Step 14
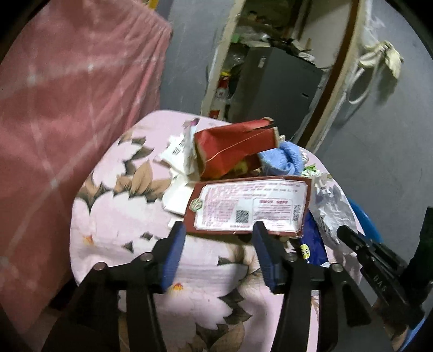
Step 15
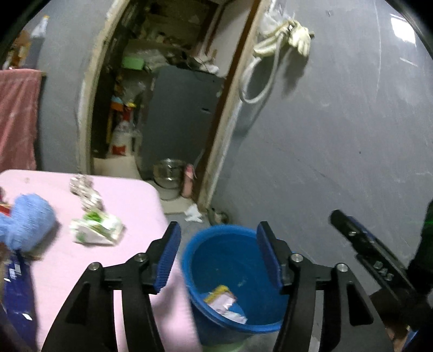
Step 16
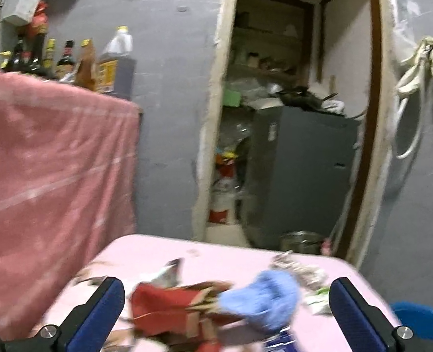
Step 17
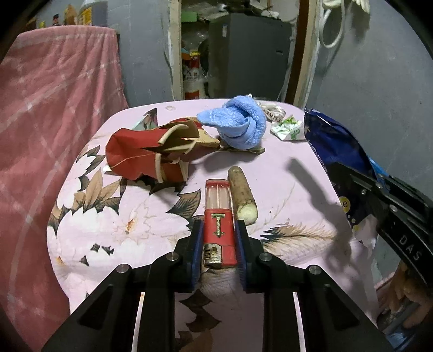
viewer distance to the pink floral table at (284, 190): 16.4 cm
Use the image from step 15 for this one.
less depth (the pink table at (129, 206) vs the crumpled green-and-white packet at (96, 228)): the crumpled green-and-white packet
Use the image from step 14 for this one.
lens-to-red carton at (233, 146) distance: 14.3 cm
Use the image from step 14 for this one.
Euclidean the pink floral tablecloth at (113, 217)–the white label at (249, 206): 12.4 cm
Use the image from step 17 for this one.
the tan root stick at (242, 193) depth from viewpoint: 13.8 cm
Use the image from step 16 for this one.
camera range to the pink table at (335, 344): 20.3 cm
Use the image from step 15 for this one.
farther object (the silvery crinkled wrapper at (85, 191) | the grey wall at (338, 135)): the grey wall
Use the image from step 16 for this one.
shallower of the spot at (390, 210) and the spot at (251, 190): the spot at (390, 210)
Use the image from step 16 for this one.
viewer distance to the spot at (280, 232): 128.3 cm
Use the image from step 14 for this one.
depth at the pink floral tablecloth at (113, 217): 13.0 cm
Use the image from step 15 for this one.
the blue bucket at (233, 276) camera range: 43.6 cm
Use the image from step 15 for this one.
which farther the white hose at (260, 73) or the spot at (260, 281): the white hose at (260, 73)
